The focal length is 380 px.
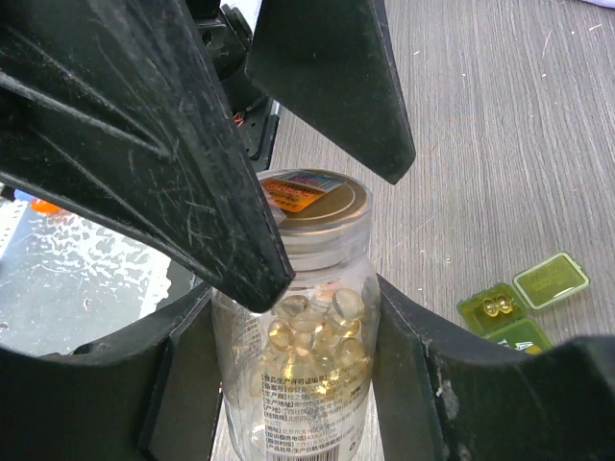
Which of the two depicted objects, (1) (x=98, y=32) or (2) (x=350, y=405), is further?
(2) (x=350, y=405)

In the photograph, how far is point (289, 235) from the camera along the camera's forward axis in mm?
83

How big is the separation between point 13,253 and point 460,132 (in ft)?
2.135

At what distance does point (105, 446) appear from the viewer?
0.061 m

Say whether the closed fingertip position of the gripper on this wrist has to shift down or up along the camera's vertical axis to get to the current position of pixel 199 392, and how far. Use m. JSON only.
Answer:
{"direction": "down", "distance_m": 0.025}

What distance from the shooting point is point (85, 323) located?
0.450 meters

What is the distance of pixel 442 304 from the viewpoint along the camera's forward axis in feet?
0.991

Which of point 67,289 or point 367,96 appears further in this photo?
point 67,289

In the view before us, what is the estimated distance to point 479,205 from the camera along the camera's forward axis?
32.5cm

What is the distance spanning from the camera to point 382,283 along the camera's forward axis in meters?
0.126

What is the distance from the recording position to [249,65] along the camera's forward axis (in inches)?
5.87

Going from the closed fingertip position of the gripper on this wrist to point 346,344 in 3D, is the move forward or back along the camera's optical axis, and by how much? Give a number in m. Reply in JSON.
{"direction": "back", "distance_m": 0.049}

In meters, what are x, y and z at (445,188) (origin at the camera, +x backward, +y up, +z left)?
(-0.345, 0.042, -0.131)

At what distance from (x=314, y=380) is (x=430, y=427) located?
3.8 centimetres

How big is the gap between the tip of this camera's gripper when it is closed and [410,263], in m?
0.203

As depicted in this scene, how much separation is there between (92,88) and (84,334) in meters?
0.457

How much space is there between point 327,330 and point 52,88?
3.10 inches

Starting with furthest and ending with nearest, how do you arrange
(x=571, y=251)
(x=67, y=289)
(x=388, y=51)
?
1. (x=67, y=289)
2. (x=571, y=251)
3. (x=388, y=51)

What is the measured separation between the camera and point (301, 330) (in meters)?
0.094

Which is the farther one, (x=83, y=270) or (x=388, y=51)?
(x=83, y=270)

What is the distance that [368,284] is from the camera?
101 mm

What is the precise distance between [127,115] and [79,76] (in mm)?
12

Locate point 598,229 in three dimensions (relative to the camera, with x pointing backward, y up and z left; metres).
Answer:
(-0.281, 0.004, -0.223)

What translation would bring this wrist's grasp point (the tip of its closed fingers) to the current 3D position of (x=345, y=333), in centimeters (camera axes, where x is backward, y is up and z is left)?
(5.0, -0.8, -1.4)

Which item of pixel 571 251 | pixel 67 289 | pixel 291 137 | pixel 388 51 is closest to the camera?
pixel 388 51

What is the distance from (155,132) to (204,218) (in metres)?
0.018

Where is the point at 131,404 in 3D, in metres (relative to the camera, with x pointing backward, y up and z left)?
(-0.063, -0.029, 0.029)
